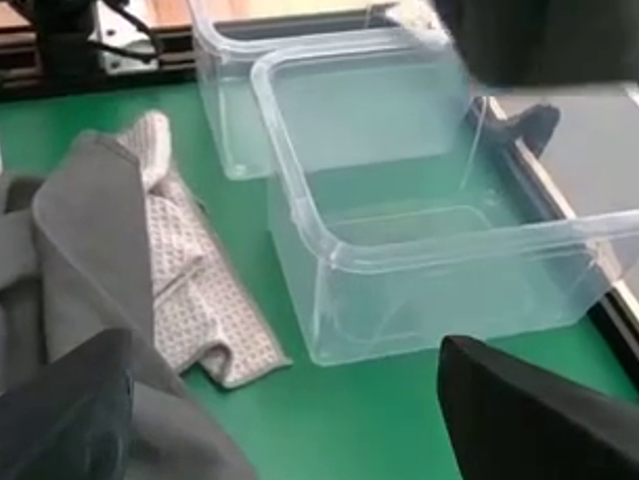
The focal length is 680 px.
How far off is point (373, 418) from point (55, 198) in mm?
254

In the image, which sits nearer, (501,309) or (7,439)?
(7,439)

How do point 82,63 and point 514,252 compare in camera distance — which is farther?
point 82,63

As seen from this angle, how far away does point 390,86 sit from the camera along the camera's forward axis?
0.51 metres

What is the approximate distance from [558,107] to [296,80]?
0.21 meters

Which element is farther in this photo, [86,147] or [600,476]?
[86,147]

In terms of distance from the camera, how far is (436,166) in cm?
62.5

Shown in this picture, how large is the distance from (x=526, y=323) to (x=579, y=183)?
0.403 feet

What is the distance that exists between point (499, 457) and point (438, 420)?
39.1 centimetres

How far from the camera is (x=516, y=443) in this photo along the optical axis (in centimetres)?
8.9

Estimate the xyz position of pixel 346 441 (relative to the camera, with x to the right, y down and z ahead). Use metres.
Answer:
(0.016, 0.131, 0.449)

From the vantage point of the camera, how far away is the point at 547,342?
519 millimetres

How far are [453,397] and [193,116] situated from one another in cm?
55.8

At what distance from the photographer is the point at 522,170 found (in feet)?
1.99

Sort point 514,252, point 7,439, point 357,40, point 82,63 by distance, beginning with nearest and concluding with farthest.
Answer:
point 7,439 → point 514,252 → point 357,40 → point 82,63

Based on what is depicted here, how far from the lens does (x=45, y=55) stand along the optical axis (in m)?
0.61

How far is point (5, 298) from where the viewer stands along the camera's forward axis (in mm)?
374

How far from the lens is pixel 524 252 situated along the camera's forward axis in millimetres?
400

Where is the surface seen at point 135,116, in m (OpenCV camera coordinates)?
(-0.174, -0.116, 0.620)

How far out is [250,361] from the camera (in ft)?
1.53

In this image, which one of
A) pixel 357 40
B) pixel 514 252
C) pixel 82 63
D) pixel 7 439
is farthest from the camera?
pixel 82 63

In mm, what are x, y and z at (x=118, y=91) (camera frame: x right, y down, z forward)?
(-196, -145, 640)
